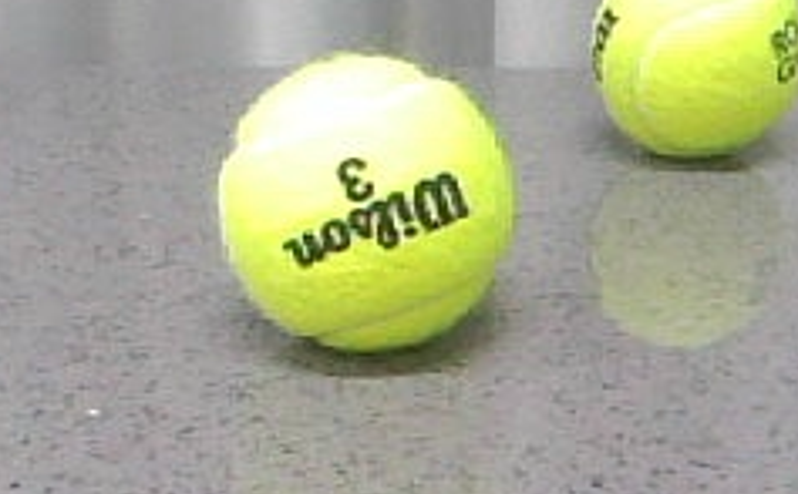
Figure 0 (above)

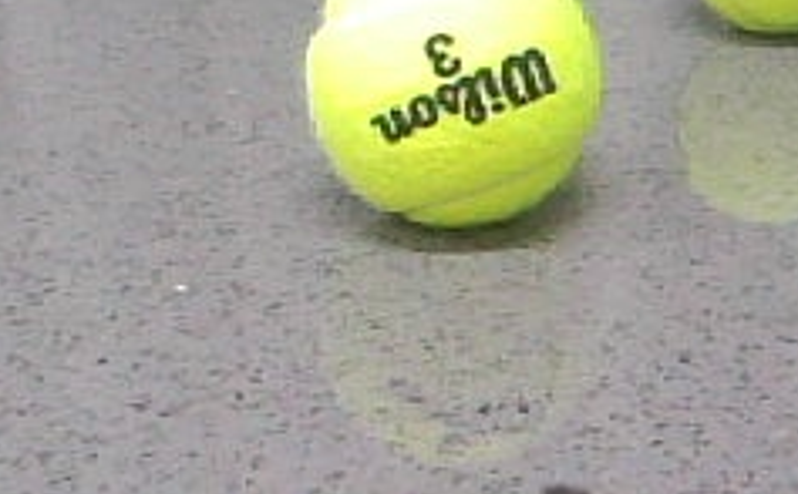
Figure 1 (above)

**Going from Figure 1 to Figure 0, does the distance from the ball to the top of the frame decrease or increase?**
increase

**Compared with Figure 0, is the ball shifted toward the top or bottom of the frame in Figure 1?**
top

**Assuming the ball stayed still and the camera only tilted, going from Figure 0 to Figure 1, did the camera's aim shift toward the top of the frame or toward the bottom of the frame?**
toward the bottom of the frame

